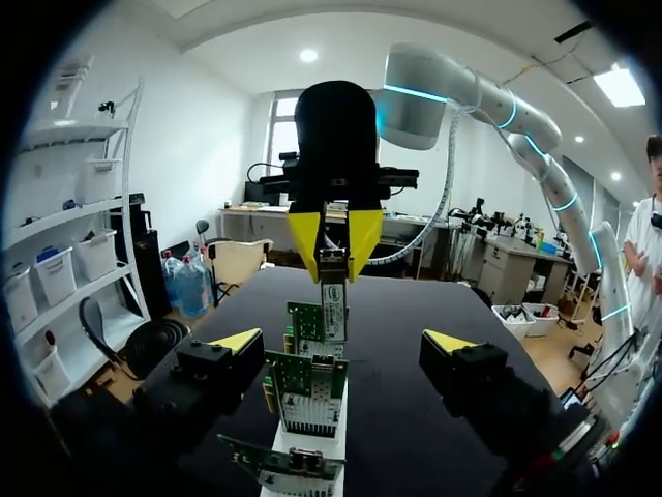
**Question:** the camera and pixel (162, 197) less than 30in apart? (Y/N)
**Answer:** N

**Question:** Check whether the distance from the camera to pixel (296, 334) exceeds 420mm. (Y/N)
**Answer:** N

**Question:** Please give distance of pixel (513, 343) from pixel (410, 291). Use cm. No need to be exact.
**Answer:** approx 33cm

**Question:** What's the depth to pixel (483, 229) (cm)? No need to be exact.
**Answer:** Roughly 181cm from the viewpoint.

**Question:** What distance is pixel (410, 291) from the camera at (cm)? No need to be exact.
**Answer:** That's 59cm.

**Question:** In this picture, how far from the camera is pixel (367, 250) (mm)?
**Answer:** Its depth is about 162mm.

